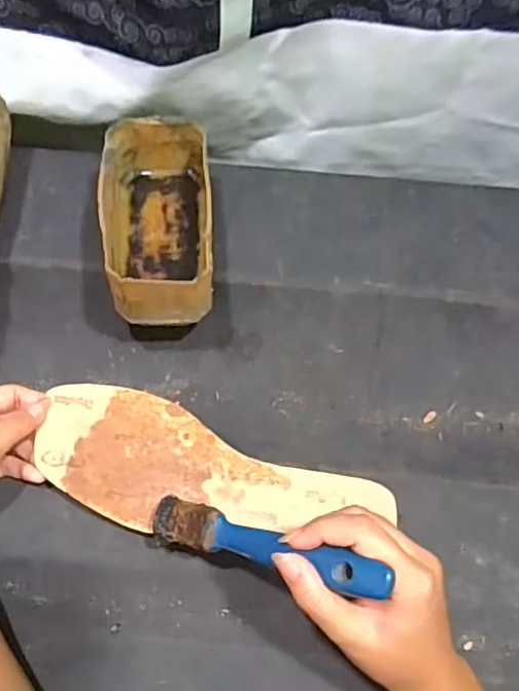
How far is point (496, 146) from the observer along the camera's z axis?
750 millimetres

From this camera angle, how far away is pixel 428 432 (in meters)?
0.464

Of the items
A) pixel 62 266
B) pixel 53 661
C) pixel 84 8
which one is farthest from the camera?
pixel 84 8

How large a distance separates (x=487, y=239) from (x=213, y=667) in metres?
0.371

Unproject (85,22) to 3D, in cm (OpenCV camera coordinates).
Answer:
(-15.7, -27.1, 58.9)

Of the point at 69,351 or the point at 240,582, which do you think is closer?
the point at 240,582

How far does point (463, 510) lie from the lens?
16.22 inches

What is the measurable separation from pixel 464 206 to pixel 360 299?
0.106 metres

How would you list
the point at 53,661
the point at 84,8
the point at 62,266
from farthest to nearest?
the point at 84,8, the point at 62,266, the point at 53,661

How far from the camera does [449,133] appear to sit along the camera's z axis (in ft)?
2.431

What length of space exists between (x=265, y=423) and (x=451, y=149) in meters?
0.451

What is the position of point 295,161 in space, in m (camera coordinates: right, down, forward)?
(0.036, -0.202, 0.782)

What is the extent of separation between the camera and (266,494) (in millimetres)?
397

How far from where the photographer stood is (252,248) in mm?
487

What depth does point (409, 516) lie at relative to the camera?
406 mm

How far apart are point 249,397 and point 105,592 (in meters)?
0.184

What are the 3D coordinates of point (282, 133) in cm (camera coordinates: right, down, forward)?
(2.0, -22.5, 75.4)

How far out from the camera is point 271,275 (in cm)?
48.3

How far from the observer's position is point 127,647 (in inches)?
14.17

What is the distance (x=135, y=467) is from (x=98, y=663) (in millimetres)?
133

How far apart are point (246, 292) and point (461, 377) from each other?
17.7 cm

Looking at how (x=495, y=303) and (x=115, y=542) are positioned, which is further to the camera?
(x=495, y=303)

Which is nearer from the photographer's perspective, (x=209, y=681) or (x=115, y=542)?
(x=209, y=681)
